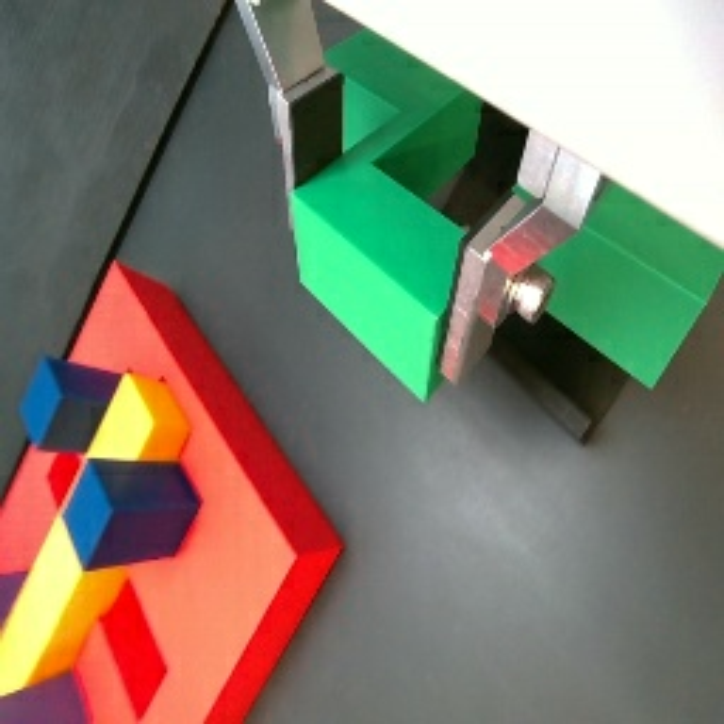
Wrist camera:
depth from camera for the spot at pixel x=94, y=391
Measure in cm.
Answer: About 27 cm from the camera.
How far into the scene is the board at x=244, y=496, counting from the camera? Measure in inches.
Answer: Around 10 in.
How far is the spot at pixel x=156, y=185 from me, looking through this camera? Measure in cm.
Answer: That's 41 cm.
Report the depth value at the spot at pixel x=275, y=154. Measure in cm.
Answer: It's roughly 35 cm from the lens.
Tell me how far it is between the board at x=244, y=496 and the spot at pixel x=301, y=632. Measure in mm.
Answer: I get 83 mm.
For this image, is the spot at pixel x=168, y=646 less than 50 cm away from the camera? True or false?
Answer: True.
